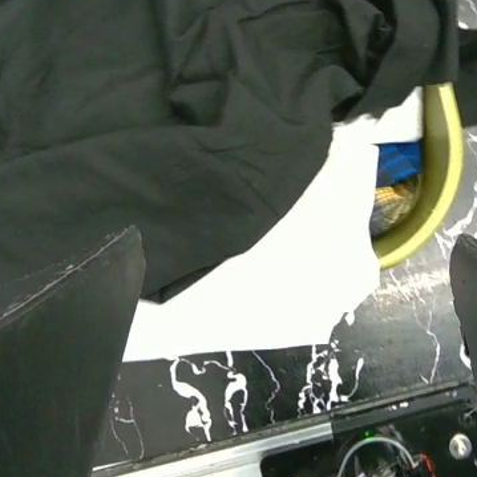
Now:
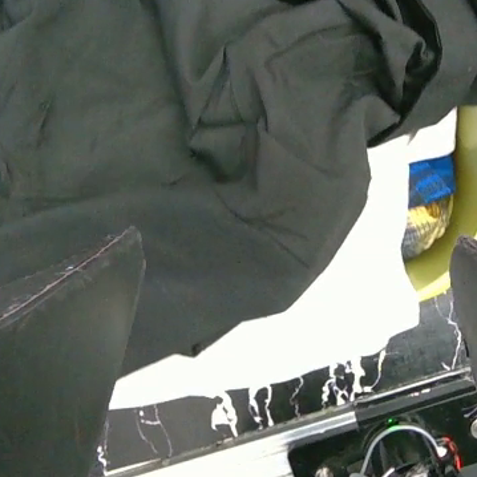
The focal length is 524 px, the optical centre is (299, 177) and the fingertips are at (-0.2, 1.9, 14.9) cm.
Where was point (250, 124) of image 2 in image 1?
[223, 76]
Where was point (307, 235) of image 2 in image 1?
[271, 175]
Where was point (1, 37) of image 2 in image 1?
[15, 1]
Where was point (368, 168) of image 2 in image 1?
[331, 126]
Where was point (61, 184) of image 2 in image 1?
[54, 133]
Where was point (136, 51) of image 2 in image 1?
[132, 25]
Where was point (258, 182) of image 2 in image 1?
[226, 121]
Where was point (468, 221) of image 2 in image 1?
[431, 201]
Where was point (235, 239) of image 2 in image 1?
[203, 174]
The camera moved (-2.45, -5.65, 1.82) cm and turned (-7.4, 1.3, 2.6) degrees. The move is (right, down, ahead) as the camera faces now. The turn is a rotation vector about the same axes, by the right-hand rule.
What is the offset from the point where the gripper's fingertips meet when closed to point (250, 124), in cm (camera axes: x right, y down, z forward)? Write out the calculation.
In image 1: (223, 76)
Lens distortion: small
Corrected for the turn = (223, 76) rotated by (7.4, -1.3, -2.6) degrees = (202, 7)
Shift in y = 7 - 124 = -117 px
Pixels from centre = 7 - 177 = -170 px
Depth = (focal length * move down - pixels from centre * move ahead) / shift = (524 * (-5.65) - (-170) * 1.82) / (-117) = (-2960.6 - (-309.4)) / (-117) = -2651.2 / (-117) = 22.7 cm
Right of the camera = (x - centre x) * depth / focal length = (250 - 299) * 22.7 / 524 = -2.1 cm
Down from the camera = (y - centre y) * depth / focal length = (124 - 177) * 22.7 / 524 = -2.3 cm
From the fingertips = (right, down, depth) - fingertips = (-2.1, -2.3, 22.7) - (-0.2, 1.9, 14.9) = (-1.9, -4.2, 7.8) cm
Is that point where the fingertips would close? no
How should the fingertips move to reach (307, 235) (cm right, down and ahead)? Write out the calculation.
In image 1: (271, 175)
Lens distortion: small
Corrected for the turn = (271, 175) rotated by (7.4, -1.3, -2.6) degrees = (257, 108)
Shift in y = 108 - 235 = -127 px
Pixels from centre = 108 - 177 = -69 px
Depth = (focal length * move down - pixels from centre * move ahead) / shift = (524 * (-5.65) - (-69) * 1.82) / (-127) = (-2960.6 - (-125.58)) / (-127) = -2835.02 / (-127) = 22.3 cm
Right of the camera = (x - centre x) * depth / focal length = (307 - 299) * 22.3 / 524 = 0.3 cm
Down from the camera = (y - centre y) * depth / focal length = (235 - 177) * 22.3 / 524 = 2.5 cm
From the fingertips = (right, down, depth) - fingertips = (0.3, 2.5, 22.3) - (-0.2, 1.9, 14.9) = (0.5, 0.6, 7.4) cm
Is that point where the fingertips would close? no
